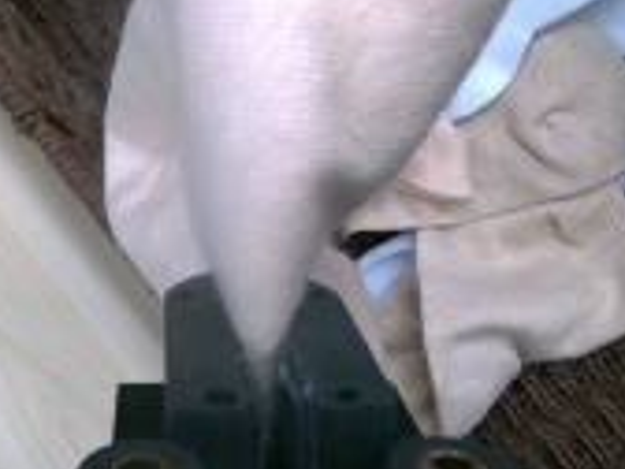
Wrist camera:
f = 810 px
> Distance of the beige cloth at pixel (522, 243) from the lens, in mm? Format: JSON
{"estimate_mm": 314}
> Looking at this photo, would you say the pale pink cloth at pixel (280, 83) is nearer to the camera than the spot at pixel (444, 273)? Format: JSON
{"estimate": true}
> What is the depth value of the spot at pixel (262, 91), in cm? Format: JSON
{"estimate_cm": 8.7}
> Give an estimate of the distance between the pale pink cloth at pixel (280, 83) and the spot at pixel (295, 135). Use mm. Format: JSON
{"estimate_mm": 6}
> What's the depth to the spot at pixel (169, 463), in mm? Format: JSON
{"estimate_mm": 71}
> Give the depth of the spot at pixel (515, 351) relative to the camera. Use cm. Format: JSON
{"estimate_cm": 29.7}
